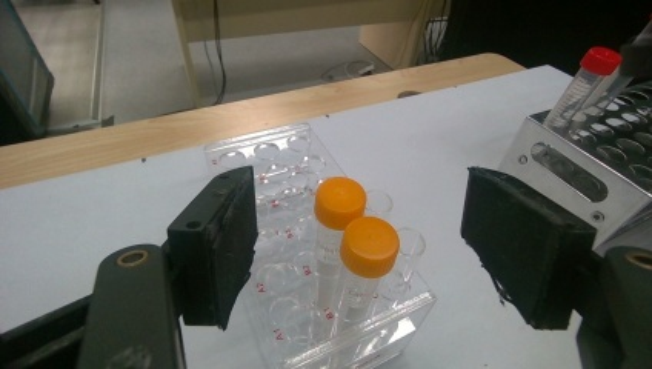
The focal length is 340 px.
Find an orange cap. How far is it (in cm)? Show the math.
Pixel: (369, 239)
Edge pixels: (359, 275), (378, 218)
Apparent size = sqrt((378 - 359)**2 + (275 - 218)**2) = 60 px
Actual size ~ 2.2 cm
Distance from the camera = focal length * actual size / apparent size = 340 * 2.2 / 60 = 12.5 cm
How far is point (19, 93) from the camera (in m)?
1.17
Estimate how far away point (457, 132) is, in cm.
38.4
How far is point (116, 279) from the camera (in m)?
0.06
